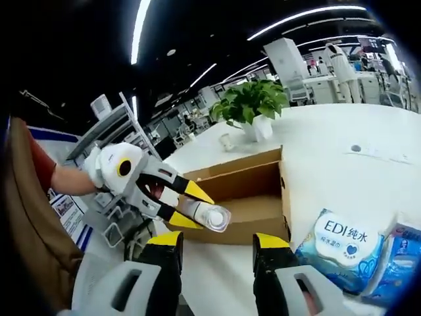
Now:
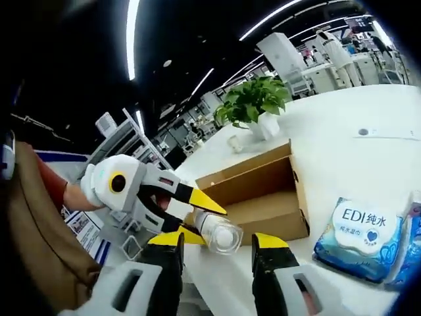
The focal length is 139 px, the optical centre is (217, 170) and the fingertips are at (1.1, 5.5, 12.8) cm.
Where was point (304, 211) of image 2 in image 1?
[287, 217]
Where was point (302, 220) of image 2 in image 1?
[285, 226]
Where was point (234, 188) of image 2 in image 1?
[219, 186]
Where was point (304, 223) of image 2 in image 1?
[286, 229]
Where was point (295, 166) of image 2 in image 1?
[283, 172]
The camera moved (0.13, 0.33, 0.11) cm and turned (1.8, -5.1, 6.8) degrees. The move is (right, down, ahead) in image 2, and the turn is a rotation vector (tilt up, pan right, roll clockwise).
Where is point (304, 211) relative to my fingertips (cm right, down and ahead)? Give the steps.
Same point in image 1: (287, 217)
Lens distortion: too large to triangulate
Depth ≈ 18.2 cm
Right of the camera ≈ 13.6 cm
Down from the camera ≈ 6.5 cm
Offset = (right, down, depth) − fingertips = (13.6, 6.5, 18.2) − (1.1, 5.5, 12.8) = (12.5, 1.0, 5.4) cm
Between the fingers? no
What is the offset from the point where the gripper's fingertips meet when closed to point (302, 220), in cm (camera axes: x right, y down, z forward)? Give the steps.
Same point in image 1: (285, 226)
Lens distortion: too large to triangulate
Depth ≈ 17.4 cm
Right of the camera ≈ 13.0 cm
Down from the camera ≈ 7.6 cm
Offset = (right, down, depth) − fingertips = (13.0, 7.6, 17.4) − (1.1, 5.5, 12.8) = (11.9, 2.1, 4.6) cm
Between the fingers? no
